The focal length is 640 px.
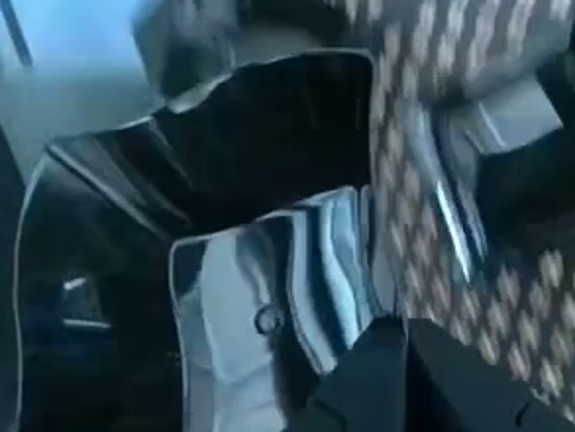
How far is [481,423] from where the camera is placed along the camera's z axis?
66 mm

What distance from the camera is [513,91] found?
0.192 m

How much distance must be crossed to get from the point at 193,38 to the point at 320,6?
0.069 metres

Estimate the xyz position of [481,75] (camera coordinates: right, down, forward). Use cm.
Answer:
(6.3, -4.6, 20.2)

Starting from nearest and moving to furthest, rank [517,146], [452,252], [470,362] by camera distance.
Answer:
[470,362] < [517,146] < [452,252]

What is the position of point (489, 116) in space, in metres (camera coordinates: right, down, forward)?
(0.064, -0.031, 0.195)

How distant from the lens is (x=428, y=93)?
21.7cm

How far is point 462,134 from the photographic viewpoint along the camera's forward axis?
201 millimetres

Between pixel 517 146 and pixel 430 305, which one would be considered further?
pixel 430 305

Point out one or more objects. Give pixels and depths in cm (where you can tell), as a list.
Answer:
- wavy plate (201, 311)
- dark square block (534, 154): 18.3 cm

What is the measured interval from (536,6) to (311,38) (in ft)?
0.292

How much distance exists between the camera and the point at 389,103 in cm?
23.0

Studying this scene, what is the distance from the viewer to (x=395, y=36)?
22.6 cm

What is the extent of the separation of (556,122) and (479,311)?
68 mm

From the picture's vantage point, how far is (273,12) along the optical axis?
0.855 feet

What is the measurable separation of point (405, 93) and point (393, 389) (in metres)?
0.165

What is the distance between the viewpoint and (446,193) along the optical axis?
0.671 ft
